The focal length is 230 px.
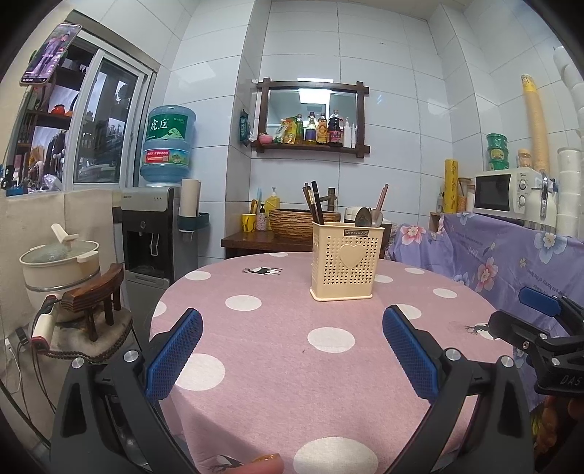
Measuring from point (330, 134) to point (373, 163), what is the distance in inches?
14.06

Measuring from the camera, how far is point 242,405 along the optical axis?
0.586 feet

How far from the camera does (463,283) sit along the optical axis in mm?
876

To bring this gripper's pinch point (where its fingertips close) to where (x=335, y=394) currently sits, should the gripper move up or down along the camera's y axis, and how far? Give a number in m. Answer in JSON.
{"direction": "down", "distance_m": 0.127}

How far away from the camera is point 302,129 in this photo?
129.4 centimetres

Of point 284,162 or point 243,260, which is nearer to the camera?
point 243,260

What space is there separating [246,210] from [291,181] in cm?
35.2

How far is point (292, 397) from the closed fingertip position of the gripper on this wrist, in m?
0.142

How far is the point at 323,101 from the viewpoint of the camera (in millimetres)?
1312

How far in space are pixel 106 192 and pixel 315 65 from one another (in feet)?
5.136

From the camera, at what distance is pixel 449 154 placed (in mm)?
1269

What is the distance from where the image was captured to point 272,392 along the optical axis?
0.201 metres

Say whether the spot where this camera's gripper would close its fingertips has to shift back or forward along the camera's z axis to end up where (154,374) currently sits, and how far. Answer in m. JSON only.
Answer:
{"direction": "back", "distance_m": 0.072}

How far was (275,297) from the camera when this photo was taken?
452 millimetres

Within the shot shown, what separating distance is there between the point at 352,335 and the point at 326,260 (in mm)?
158

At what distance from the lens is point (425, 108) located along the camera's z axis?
1.220 m

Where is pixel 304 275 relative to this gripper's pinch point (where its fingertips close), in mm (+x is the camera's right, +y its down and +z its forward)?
(33, 49, 468)

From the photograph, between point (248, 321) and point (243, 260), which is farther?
point (243, 260)

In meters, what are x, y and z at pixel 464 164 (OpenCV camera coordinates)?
(1.177, -0.545, 1.123)

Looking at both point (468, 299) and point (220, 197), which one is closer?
point (468, 299)

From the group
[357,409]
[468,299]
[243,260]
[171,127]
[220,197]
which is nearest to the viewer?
[357,409]

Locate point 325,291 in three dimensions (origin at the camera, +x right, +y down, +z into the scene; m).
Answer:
(0.066, 0.095, 0.443)

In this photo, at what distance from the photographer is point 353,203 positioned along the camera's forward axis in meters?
1.421

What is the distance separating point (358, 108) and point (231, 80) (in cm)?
83.7

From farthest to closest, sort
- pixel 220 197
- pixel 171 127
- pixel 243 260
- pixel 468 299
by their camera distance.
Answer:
pixel 220 197 → pixel 171 127 → pixel 243 260 → pixel 468 299

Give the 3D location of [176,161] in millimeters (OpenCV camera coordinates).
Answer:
(-538, -385, 884)

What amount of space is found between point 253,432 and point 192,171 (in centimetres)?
119.3
